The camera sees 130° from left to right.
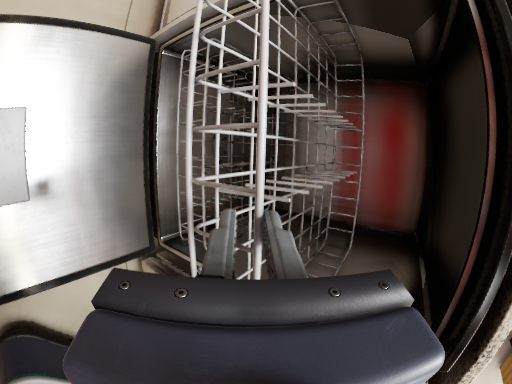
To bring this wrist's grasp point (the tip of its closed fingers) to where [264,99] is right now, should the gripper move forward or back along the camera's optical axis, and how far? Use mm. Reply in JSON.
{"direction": "back", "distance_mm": 25}

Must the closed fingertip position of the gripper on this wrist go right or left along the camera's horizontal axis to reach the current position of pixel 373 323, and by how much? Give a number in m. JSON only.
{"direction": "right", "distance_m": 0.040}

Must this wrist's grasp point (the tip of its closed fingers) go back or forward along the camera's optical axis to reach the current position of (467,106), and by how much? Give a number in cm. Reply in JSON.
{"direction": "forward", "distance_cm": 7.0}

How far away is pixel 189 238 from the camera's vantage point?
20.1cm

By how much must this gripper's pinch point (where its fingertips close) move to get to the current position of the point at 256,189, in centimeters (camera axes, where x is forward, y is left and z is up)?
(-1.3, -0.5, 2.3)

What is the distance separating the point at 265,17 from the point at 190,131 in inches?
4.35

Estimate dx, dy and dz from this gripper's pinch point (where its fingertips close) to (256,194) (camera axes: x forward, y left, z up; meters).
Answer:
(-0.012, -0.005, 0.020)

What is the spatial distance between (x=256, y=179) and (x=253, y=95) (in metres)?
0.153

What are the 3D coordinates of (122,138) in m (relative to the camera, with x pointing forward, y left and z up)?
(0.447, 0.308, 0.123)

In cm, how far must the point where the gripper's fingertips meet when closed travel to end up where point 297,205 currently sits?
76.7

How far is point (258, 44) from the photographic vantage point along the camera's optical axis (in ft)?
1.645

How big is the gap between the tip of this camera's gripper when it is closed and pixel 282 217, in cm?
72.5

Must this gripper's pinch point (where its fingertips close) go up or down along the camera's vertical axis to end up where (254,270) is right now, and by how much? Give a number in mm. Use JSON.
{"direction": "down", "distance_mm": 37}

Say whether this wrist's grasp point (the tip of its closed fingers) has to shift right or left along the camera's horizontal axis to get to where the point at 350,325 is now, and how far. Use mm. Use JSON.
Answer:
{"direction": "right", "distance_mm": 32}

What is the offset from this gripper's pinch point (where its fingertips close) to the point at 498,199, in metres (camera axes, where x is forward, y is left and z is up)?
(0.002, -0.310, 0.012)

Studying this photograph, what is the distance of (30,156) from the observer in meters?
0.270

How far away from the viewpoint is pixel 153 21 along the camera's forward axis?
55.1 cm

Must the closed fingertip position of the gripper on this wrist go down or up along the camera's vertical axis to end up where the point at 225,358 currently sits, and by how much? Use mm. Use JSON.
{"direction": "down", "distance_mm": 18}

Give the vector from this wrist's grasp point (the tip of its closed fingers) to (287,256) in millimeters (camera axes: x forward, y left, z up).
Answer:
(-55, -20, -10)

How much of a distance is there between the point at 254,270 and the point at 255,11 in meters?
0.193
